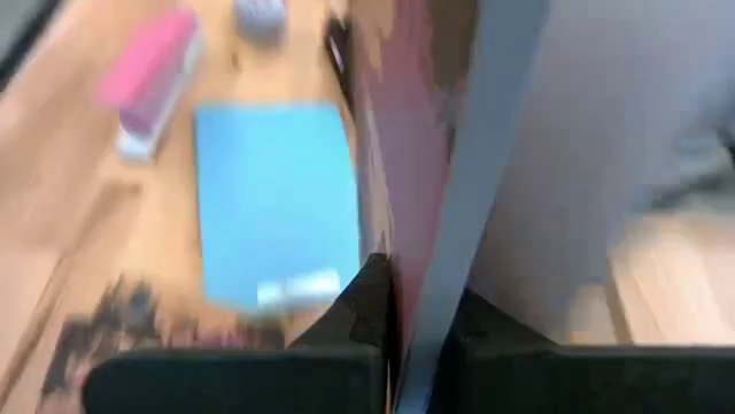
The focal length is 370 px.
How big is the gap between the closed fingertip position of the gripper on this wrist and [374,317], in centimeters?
4.3

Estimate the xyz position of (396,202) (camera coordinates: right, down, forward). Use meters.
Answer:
(0.007, -0.001, 0.086)

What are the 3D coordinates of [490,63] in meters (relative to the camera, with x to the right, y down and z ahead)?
(0.014, -0.017, 0.043)

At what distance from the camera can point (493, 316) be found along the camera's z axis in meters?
0.068

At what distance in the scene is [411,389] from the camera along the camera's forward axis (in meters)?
0.075

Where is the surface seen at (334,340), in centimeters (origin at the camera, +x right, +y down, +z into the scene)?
(-0.5, 2.1, 5.9)

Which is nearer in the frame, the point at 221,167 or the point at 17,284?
the point at 17,284

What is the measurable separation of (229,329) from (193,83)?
0.264m

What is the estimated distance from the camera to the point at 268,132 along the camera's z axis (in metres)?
0.401

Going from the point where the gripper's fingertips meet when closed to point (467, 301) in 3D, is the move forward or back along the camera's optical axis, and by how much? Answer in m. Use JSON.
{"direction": "back", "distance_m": 0.035}

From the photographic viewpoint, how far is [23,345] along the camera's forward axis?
0.263 m

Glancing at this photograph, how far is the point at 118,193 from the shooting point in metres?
0.328

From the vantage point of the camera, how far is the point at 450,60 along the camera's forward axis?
50 mm

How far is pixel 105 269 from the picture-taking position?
0.299m

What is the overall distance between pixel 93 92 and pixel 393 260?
408 millimetres

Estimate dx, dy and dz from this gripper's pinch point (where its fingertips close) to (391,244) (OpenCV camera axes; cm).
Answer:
(-0.5, -0.9, -1.5)

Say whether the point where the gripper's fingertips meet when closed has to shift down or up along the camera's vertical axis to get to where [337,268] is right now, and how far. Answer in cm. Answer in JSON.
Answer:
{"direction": "down", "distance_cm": 3.9}

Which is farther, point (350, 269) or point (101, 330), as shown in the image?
point (350, 269)

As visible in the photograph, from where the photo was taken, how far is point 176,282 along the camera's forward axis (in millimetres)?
311

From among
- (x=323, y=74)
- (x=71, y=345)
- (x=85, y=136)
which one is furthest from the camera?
(x=323, y=74)

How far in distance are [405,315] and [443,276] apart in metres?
0.018

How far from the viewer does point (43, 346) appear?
10.47 inches

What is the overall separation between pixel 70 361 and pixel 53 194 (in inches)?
5.51

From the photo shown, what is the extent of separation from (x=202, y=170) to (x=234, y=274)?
10.9 cm

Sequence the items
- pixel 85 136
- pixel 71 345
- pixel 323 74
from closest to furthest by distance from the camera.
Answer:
1. pixel 71 345
2. pixel 85 136
3. pixel 323 74

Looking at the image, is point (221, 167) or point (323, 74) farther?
point (323, 74)
